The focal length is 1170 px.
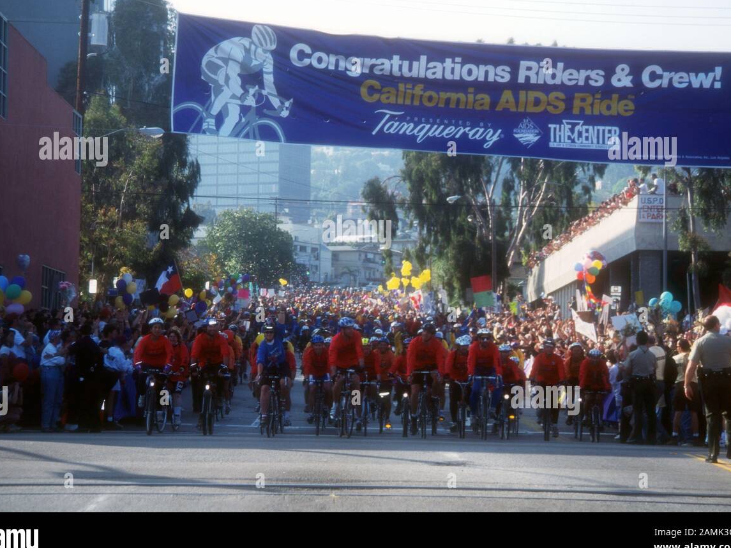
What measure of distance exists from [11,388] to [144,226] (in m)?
26.2

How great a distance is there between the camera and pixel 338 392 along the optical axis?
719 inches

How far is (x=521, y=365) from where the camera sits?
26.7 m

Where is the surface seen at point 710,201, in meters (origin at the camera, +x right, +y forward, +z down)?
(11.72, 39.94, -2.47)

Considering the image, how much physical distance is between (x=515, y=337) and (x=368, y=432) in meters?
11.4

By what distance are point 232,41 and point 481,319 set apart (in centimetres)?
2035

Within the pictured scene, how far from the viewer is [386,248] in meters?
59.2

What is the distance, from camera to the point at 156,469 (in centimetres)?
1191

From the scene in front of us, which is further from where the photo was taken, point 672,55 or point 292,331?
point 292,331

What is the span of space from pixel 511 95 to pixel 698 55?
2959mm

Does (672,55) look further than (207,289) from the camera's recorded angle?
No

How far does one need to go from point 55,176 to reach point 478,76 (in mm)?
18769

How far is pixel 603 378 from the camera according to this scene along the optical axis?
763 inches

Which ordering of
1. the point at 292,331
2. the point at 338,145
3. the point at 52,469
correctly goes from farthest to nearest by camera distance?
the point at 292,331
the point at 338,145
the point at 52,469

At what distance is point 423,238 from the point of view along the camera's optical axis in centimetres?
5663

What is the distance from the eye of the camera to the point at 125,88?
58.1 meters

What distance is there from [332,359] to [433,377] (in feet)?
5.58

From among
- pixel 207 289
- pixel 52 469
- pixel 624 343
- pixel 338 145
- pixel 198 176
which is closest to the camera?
pixel 52 469

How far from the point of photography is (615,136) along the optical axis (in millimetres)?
17883

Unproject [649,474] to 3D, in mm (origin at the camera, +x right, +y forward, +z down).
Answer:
(2977, 12334, 2100)

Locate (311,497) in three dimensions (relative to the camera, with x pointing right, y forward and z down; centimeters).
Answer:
(-45, 982, 187)

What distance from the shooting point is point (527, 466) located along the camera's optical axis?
13.1 meters
